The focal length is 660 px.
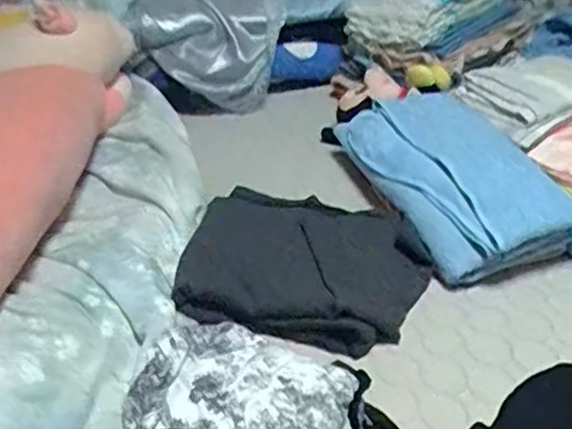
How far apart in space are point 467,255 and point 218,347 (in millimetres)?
323

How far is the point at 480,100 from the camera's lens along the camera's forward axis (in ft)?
3.531

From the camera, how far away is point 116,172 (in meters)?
0.952

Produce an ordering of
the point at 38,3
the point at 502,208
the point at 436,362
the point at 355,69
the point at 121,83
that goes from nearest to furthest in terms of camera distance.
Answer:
1. the point at 436,362
2. the point at 502,208
3. the point at 38,3
4. the point at 121,83
5. the point at 355,69

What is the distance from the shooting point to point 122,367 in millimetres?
695

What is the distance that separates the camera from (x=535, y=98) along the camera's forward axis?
1.034 metres

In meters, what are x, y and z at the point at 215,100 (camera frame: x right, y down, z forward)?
(-0.127, -0.205, 1.191)

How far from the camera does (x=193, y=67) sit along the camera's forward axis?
115.3cm

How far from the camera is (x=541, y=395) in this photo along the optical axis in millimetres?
615

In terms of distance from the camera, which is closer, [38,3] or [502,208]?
[502,208]

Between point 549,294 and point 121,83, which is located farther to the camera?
point 121,83

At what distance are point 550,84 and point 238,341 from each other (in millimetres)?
658

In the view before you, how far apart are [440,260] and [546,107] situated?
368mm

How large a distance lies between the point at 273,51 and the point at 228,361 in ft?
2.185

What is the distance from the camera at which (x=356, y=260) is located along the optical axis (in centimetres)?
80.3

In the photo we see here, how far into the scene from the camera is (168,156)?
984mm

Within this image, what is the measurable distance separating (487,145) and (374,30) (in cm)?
36.9

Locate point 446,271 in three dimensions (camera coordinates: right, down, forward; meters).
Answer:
(0.199, 0.070, 0.823)

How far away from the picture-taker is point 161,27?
1.131 meters

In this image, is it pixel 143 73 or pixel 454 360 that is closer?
pixel 454 360

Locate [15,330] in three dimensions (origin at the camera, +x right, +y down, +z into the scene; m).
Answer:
(-0.283, 0.121, 0.694)

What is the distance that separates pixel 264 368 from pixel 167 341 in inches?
4.13

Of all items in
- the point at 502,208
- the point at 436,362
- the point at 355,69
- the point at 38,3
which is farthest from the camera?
the point at 355,69
